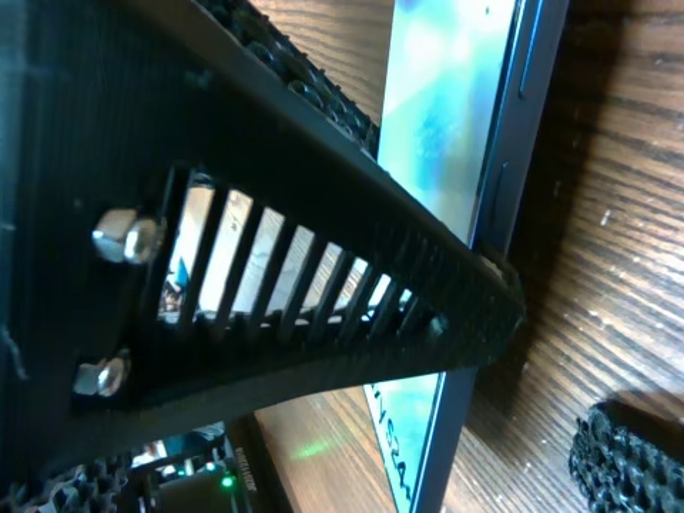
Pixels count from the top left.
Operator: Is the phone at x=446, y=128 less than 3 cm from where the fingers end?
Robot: no
